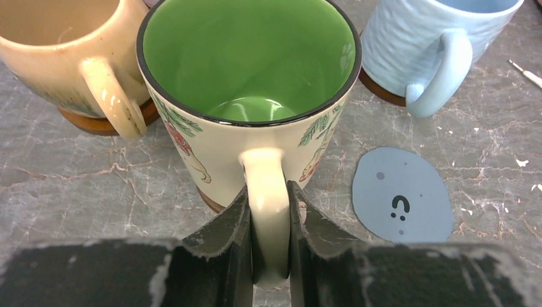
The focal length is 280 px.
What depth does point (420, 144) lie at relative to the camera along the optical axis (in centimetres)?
24.9

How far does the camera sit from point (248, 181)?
11.0 centimetres

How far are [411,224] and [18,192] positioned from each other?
0.313 metres

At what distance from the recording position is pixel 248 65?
0.650 feet

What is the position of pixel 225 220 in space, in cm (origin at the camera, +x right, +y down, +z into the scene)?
(-1.7, 2.2, 9.3)

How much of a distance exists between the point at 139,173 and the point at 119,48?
99 millimetres

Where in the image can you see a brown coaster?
(209,202)

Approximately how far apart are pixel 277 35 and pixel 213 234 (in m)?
0.135

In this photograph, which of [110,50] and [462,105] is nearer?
[110,50]

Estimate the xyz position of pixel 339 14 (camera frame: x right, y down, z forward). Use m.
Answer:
(0.032, -0.069, 0.135)

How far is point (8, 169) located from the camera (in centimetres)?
22.5

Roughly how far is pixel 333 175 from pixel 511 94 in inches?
8.28

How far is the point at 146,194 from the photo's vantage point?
0.221m

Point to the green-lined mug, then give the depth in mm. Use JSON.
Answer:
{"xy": [249, 77], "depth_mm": 207}

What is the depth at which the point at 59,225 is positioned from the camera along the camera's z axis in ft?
0.684

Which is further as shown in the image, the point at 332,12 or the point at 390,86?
the point at 390,86

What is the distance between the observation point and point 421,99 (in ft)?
0.665

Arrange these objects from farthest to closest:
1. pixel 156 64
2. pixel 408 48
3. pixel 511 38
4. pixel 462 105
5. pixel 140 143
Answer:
1. pixel 511 38
2. pixel 462 105
3. pixel 140 143
4. pixel 408 48
5. pixel 156 64

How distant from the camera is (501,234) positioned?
0.218 meters
